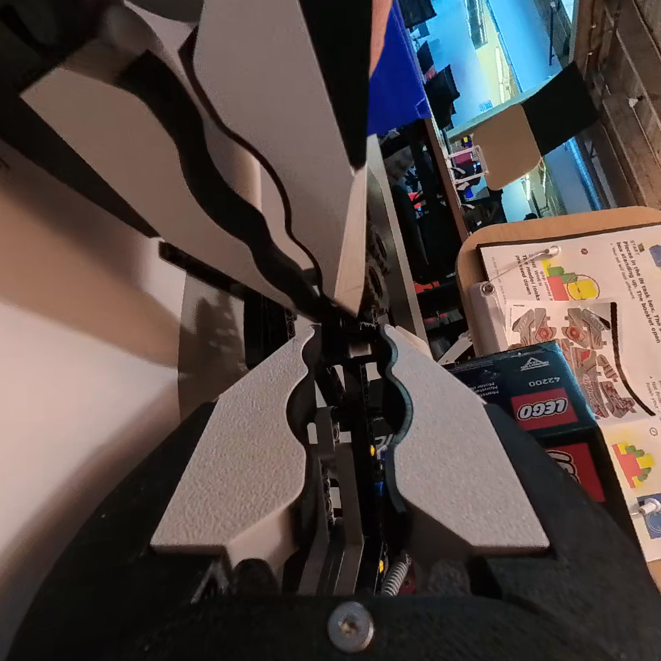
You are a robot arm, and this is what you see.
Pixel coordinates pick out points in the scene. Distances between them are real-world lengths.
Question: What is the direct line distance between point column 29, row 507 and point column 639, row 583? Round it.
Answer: 0.13 m

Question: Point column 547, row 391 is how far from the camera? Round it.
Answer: 0.22 m

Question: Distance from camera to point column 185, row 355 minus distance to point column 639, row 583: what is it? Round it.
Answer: 0.10 m

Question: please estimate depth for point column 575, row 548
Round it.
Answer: 0.06 m

